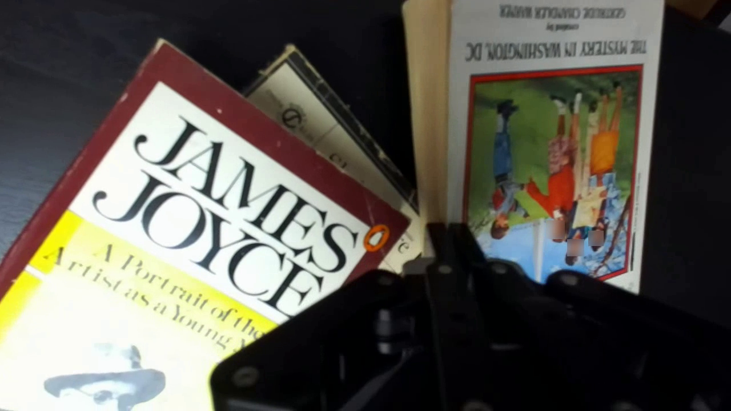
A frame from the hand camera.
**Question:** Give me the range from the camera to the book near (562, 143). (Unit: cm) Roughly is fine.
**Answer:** 17 cm

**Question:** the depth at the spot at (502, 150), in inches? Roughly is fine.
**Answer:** 6 in

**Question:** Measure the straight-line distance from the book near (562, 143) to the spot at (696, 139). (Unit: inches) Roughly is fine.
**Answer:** 5 in

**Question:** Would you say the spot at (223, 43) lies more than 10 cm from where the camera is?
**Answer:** yes

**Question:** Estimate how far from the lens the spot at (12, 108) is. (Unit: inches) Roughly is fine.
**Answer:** 6 in

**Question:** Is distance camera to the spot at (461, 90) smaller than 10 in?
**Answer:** yes

